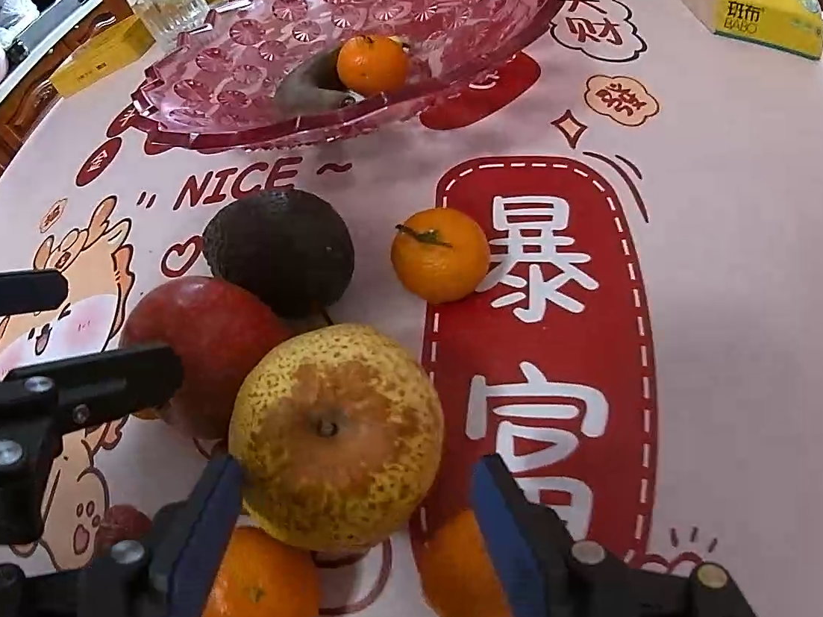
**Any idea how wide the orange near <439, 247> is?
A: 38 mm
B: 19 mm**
A

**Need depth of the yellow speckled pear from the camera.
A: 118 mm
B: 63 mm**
A

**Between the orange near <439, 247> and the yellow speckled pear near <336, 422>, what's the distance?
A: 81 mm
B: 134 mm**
A

